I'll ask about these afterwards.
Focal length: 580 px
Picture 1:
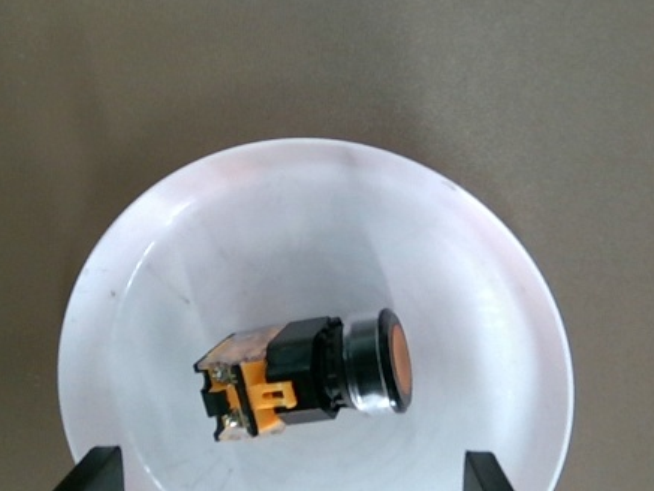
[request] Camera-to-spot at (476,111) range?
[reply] 20.1 cm.
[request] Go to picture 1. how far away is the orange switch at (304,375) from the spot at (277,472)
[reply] 6.8 cm.
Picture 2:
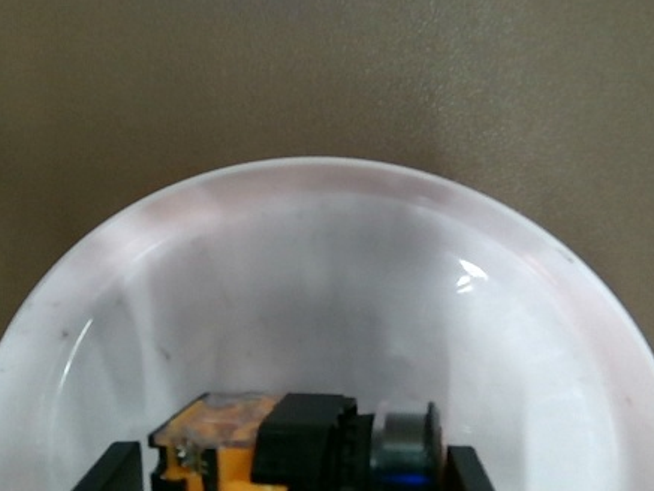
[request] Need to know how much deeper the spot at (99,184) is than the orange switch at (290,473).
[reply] 3.2 cm.
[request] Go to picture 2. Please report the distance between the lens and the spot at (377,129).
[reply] 15.1 cm.
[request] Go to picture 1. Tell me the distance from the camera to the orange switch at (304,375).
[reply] 18.2 cm.
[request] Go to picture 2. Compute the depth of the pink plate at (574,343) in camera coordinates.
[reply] 14.9 cm.
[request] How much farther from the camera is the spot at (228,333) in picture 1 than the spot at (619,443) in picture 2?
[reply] 7.0 cm.
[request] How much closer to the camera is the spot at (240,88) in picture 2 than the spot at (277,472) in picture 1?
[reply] 7.7 cm.
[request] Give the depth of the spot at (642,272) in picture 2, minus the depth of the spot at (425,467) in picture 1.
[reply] -6.9 cm.
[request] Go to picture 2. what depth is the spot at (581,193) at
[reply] 15.0 cm.
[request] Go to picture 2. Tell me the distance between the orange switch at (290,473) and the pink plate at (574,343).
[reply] 8.0 cm.
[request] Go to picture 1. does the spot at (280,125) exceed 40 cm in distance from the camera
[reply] No.
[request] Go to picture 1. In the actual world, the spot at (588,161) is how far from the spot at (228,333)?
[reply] 14.5 cm.
